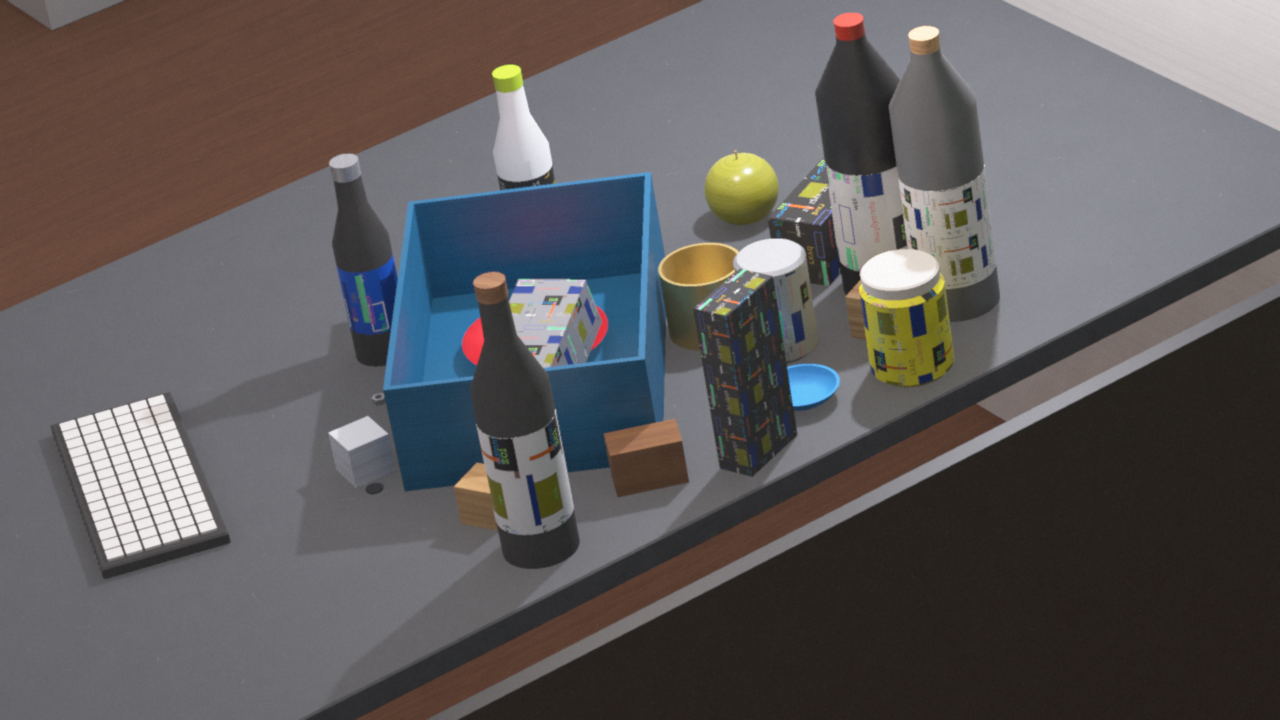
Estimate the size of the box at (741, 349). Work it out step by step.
True size: about 19.5 cm
Edges: (730, 277), (760, 468)
Size in pixels = sqrt((760 - 730)^2 + (468 - 277)^2) = 193 px
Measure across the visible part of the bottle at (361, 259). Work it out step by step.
True size: about 5.9 cm
Edges: (336, 265), (392, 254)
Size in pixels = sqrt((392 - 336)^2 + (265 - 254)^2) = 57 px
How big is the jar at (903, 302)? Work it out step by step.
True size: about 13.8 cm
Edges: (896, 250), (916, 386)
Size in pixels = sqrt((916 - 896)^2 + (386 - 250)^2) = 137 px
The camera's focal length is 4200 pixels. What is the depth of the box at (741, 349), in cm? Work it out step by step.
Distance from the camera = focal length * true size / size in pixels = 4200 * 19.5 / 193 = 424.4 cm
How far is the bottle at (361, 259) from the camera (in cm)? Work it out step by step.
Distance from the camera = focal length * true size / size in pixels = 4200 * 5.9 / 57 = 434.7 cm
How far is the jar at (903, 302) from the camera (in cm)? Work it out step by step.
Distance from the camera = focal length * true size / size in pixels = 4200 * 13.8 / 137 = 423.1 cm
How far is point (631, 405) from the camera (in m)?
4.13
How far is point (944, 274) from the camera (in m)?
4.28
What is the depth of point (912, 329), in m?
4.18
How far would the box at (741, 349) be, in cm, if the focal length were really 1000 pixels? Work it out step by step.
Distance from the camera = focal length * true size / size in pixels = 1000 * 19.5 / 193 = 101.0 cm
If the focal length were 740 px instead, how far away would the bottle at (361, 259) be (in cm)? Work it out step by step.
Distance from the camera = focal length * true size / size in pixels = 740 * 5.9 / 57 = 76.6 cm
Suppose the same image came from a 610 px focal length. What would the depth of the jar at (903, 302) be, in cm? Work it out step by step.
Distance from the camera = focal length * true size / size in pixels = 610 * 13.8 / 137 = 61.4 cm
